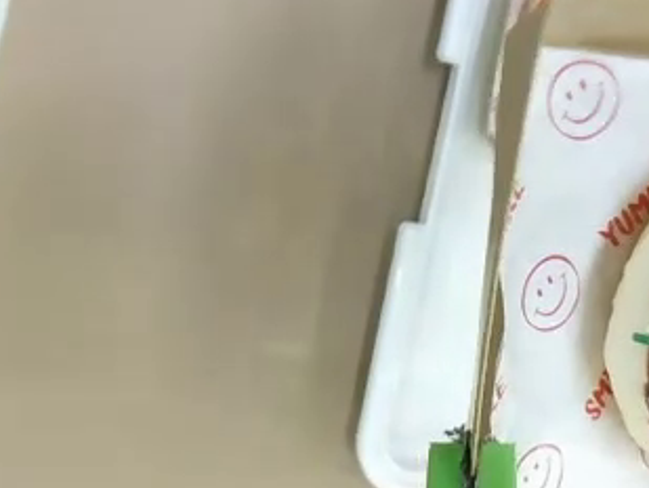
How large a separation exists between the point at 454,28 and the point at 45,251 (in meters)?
0.27

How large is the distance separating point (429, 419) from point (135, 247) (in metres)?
0.22

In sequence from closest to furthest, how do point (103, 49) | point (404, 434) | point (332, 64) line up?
point (103, 49) < point (332, 64) < point (404, 434)

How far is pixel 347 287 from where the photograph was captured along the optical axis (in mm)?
474

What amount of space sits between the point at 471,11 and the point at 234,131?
0.16m

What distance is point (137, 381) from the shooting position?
45.1 cm

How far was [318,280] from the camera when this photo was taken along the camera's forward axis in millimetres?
468

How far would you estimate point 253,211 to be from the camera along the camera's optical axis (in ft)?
1.48

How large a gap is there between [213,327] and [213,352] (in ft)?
0.05

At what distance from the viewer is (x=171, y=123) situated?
42.9 centimetres

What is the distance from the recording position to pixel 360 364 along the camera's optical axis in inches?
19.12

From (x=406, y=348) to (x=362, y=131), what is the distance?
0.14 m

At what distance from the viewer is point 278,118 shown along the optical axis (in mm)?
444

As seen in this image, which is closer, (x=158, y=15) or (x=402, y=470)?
(x=158, y=15)

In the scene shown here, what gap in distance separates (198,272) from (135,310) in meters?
0.04

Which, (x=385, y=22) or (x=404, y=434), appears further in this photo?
(x=404, y=434)

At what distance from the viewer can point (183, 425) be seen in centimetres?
46.3

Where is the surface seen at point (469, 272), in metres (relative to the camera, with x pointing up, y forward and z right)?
(-0.018, 0.484, 0.093)

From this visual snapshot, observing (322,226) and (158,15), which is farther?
(322,226)

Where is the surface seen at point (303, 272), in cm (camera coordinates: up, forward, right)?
(-1.7, 46.5, -1.3)

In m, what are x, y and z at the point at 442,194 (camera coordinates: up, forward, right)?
(0.030, 0.457, 0.071)

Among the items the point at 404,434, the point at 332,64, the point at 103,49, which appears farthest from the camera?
the point at 404,434

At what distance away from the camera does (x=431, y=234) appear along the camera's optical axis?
0.46 metres
